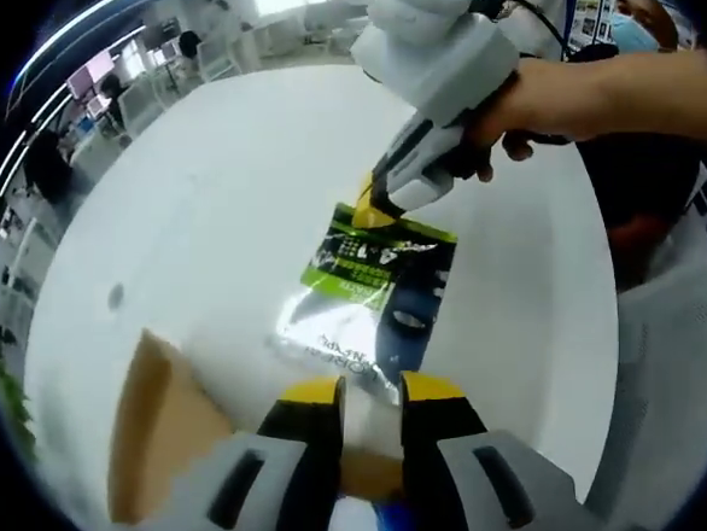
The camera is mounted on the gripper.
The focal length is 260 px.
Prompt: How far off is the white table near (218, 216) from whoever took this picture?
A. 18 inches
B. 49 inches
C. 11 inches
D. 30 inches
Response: C

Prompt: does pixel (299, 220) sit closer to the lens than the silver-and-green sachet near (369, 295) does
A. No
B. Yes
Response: A

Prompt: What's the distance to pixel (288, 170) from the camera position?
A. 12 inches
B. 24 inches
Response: A

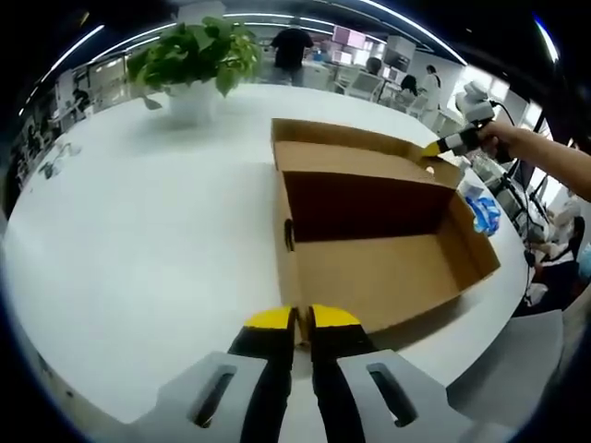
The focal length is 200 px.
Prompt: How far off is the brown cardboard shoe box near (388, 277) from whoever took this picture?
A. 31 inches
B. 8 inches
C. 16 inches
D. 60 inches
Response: B

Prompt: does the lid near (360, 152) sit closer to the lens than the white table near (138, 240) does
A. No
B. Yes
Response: A

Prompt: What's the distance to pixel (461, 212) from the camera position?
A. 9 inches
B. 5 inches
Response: A

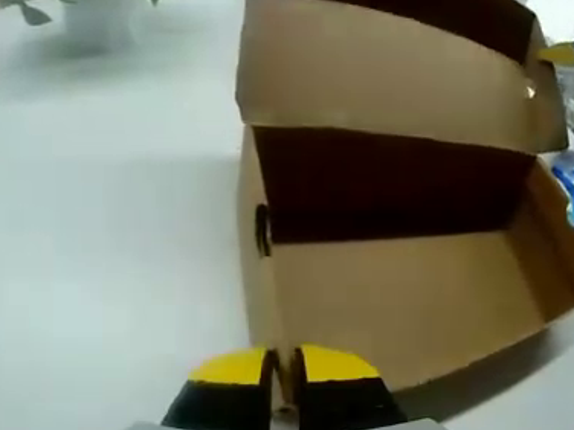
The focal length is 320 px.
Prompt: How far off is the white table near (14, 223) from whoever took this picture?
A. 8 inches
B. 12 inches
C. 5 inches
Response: A

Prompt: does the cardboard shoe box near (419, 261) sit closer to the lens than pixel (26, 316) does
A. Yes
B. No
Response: B

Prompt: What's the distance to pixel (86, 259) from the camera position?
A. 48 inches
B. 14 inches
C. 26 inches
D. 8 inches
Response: D

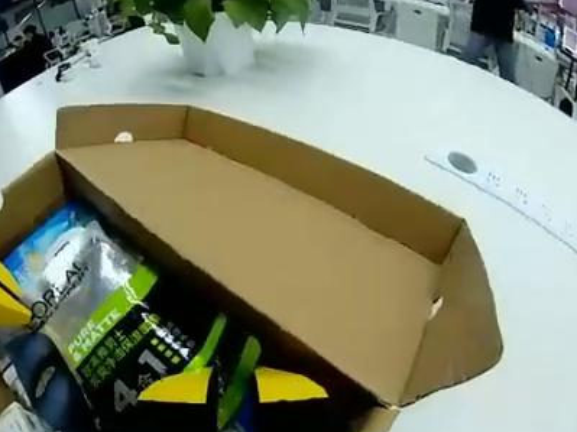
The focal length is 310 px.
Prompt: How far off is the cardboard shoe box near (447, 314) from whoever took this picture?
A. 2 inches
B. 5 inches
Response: B

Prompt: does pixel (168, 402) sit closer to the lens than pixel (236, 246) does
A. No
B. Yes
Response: B

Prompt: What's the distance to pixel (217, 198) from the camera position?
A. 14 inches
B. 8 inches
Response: B

